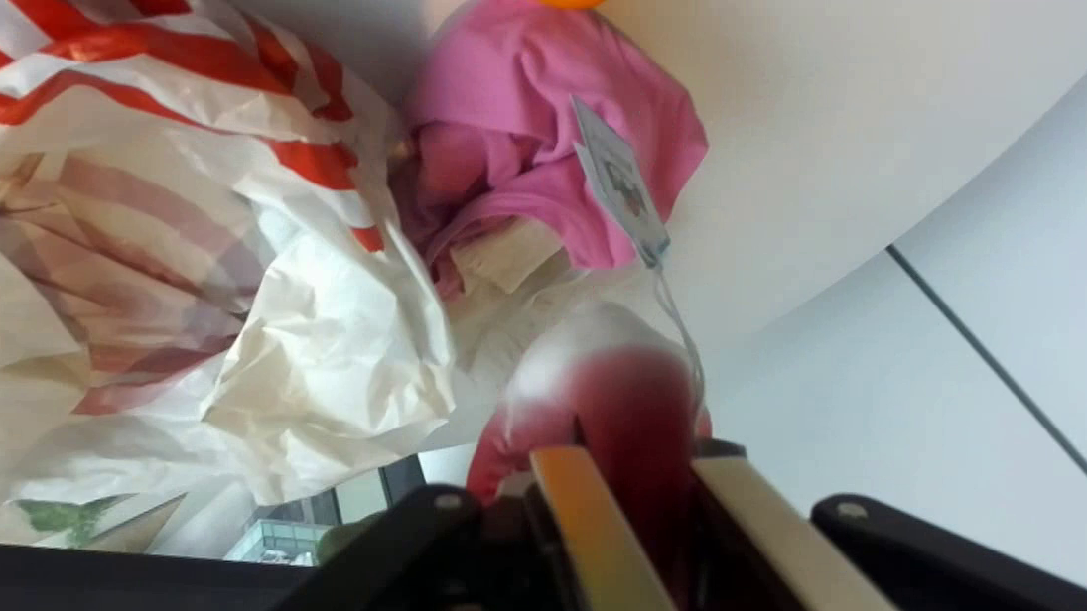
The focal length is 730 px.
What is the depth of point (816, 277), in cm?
75.9
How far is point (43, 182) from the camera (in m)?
0.390
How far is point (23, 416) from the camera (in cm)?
44.9
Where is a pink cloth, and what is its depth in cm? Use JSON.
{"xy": [523, 56], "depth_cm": 37.9}
